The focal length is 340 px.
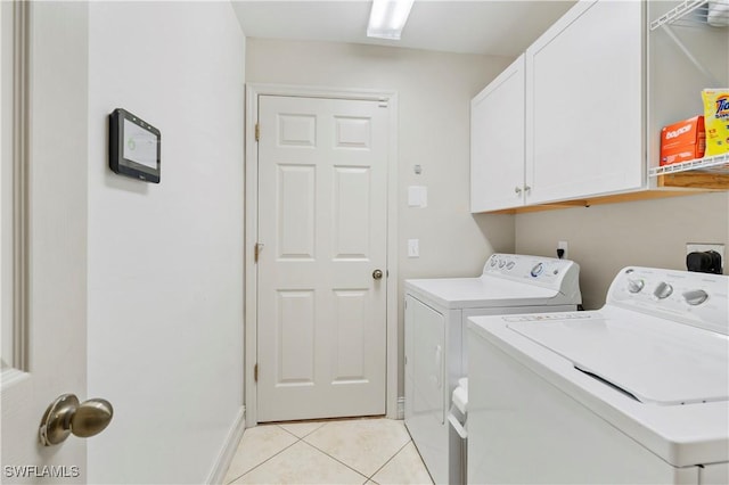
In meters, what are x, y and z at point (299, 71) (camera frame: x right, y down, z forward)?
(-0.42, -1.10, 2.21)

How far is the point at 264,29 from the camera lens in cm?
208

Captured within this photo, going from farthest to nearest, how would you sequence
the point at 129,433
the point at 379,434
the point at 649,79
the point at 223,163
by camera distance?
the point at 379,434 → the point at 223,163 → the point at 649,79 → the point at 129,433

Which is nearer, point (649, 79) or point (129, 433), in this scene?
point (129, 433)

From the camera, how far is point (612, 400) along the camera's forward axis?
609mm

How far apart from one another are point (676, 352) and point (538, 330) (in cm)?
30

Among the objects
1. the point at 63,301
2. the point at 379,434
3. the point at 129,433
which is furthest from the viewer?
the point at 379,434

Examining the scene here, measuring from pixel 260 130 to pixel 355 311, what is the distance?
1311 mm

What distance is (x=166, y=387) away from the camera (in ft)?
3.70

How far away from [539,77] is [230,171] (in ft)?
5.33

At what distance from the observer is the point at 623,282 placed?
4.12 ft

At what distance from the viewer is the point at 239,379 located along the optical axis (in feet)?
6.92

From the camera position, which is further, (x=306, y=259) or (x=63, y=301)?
(x=306, y=259)

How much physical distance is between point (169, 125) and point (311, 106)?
121 centimetres

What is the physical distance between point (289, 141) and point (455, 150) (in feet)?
3.64

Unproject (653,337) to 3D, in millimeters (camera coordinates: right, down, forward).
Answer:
(808, 266, 964)

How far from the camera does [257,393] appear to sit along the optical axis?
7.23ft

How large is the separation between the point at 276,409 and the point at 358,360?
607mm

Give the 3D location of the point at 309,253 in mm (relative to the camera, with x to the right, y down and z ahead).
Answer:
(-357, 70, 2225)

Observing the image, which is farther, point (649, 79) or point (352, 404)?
point (352, 404)

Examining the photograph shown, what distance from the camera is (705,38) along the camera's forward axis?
112 centimetres

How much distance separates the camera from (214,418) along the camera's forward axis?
1.61 meters

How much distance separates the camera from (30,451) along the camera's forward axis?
0.40 meters
